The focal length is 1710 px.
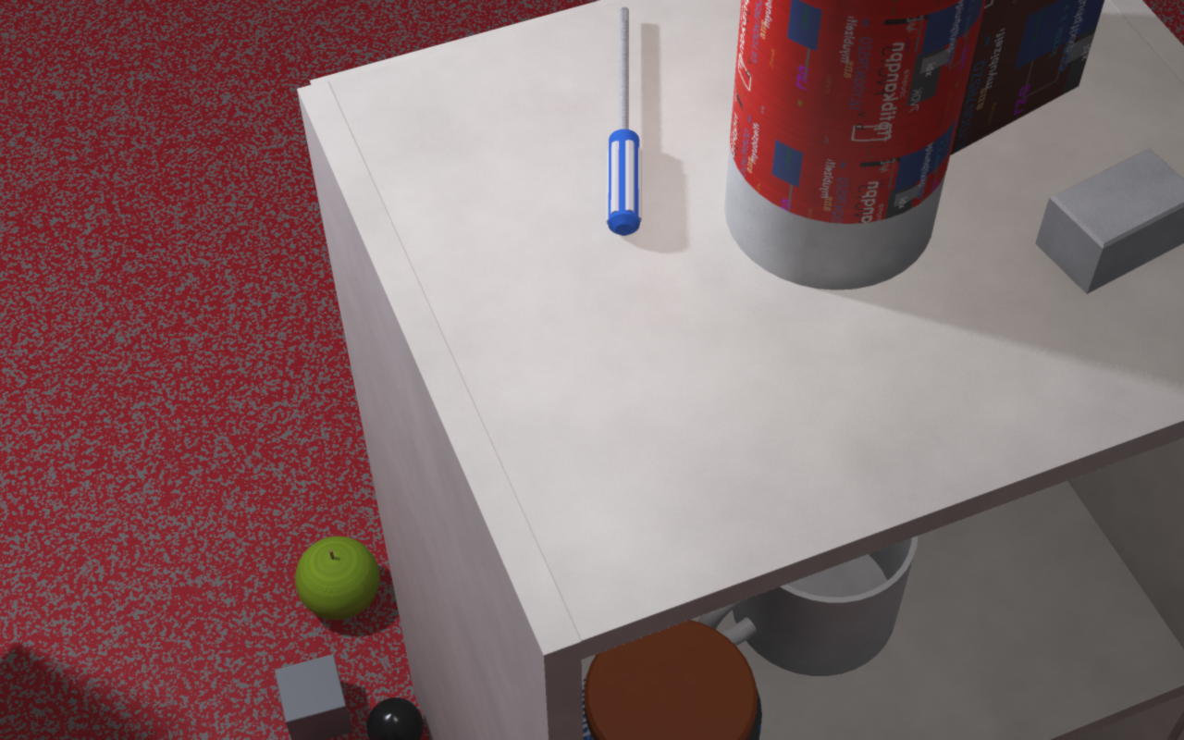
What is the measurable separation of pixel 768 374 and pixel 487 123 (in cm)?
18.0

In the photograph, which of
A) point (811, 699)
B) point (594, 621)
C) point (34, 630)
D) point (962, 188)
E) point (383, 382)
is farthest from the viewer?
point (34, 630)

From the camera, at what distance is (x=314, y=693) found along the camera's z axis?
1194 millimetres

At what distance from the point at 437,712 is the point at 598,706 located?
32.5 cm

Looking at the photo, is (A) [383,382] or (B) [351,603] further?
(B) [351,603]

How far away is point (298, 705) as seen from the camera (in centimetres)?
118.8

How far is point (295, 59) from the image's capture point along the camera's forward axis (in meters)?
1.646

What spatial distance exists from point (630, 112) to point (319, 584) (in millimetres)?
592

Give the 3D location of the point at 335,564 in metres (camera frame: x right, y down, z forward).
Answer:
(-0.186, 0.141, 1.240)

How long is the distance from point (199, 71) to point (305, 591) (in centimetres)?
61.8

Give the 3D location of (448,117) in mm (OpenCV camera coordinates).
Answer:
(-63, -111, 753)

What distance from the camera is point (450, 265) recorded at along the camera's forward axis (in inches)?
27.62

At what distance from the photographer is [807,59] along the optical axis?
1.974 feet

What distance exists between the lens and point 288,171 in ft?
5.105

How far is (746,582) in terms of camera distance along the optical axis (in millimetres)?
612

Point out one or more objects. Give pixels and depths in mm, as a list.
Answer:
- cube [314,699]: 1191 mm
- block [1115,220]: 674 mm

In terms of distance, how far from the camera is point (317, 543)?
1259 mm

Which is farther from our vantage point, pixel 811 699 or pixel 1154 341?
pixel 811 699
